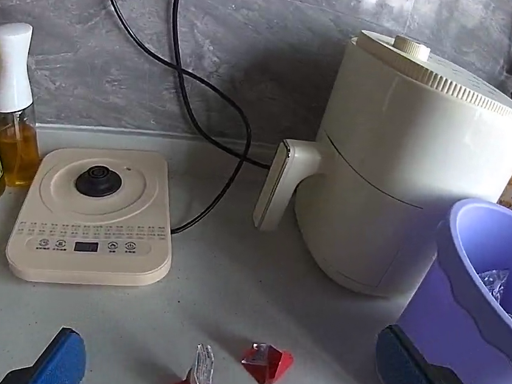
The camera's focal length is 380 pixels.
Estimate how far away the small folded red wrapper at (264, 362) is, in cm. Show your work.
Actual span ≈ 3.3 cm
Endpoints: (251, 376), (278, 349)
Span in pixels = sqrt((278 - 251)^2 + (376 - 349)^2) = 38 px
Distance = focal length * actual span / span in pixels = 380 * 3.3 / 38 = 33.0 cm
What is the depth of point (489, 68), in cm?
45.2
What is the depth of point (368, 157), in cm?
32.4
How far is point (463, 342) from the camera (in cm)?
21.7
